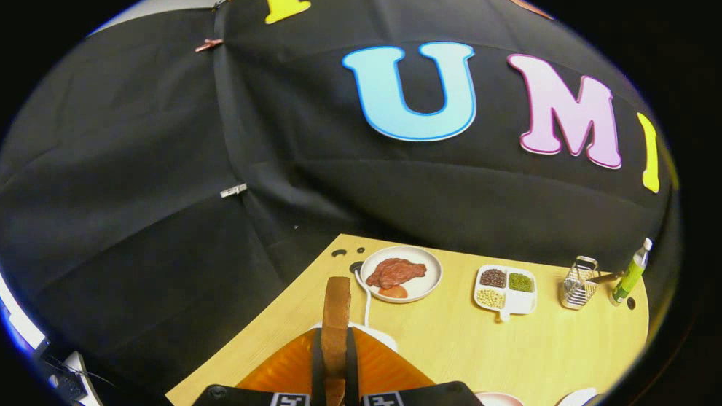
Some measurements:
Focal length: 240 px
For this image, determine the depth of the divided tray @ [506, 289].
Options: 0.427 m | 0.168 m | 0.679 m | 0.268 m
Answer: 0.427 m
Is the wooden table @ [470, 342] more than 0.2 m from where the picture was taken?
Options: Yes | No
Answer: Yes
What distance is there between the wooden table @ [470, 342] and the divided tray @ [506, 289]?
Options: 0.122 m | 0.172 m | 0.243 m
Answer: 0.172 m
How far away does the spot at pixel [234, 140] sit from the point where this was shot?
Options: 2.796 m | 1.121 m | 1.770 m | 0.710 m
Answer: 0.710 m
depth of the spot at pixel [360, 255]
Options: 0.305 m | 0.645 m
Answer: 0.645 m
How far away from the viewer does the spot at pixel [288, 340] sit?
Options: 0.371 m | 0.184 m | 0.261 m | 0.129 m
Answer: 0.371 m
